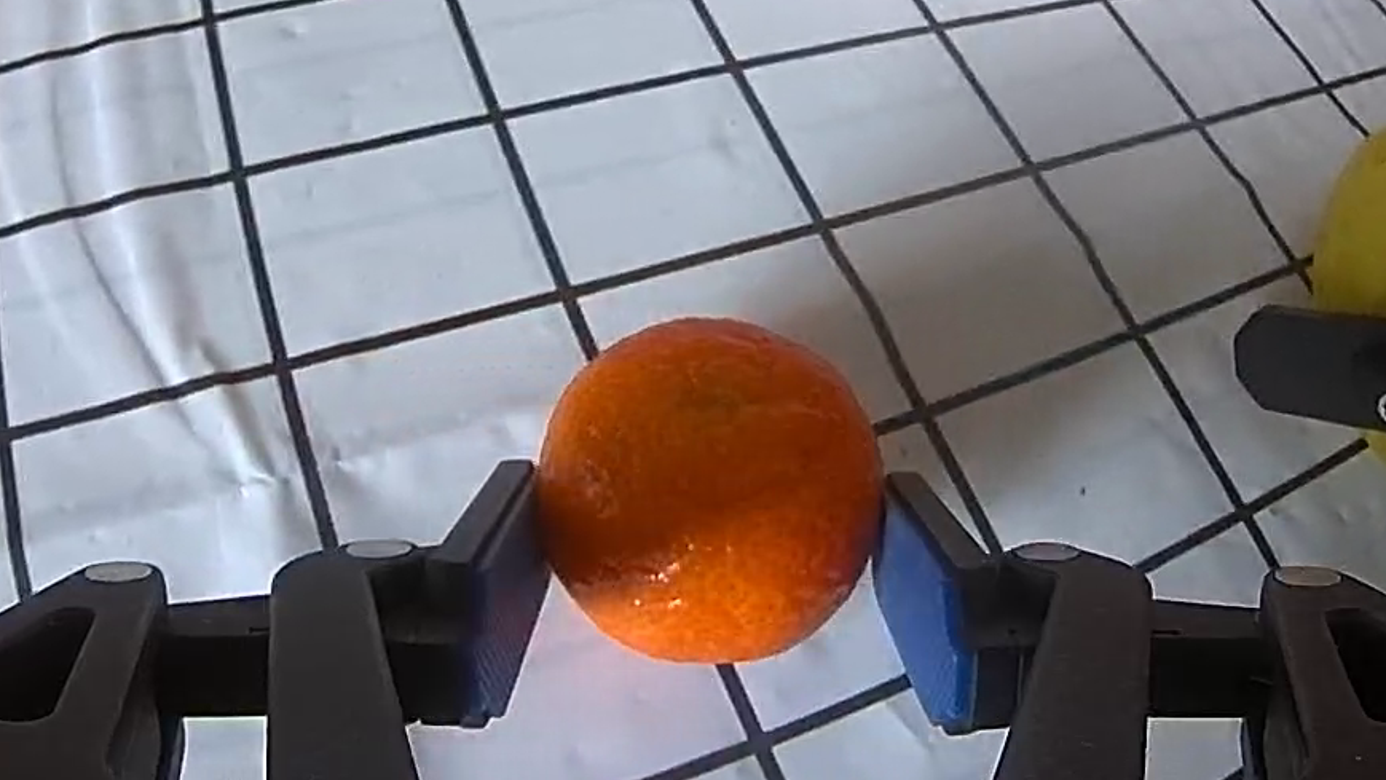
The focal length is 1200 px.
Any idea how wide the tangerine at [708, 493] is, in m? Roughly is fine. 0.04 metres.
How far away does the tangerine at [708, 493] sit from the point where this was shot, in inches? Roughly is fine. 5 inches.
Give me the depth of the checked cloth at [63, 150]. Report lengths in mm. 192 millimetres.
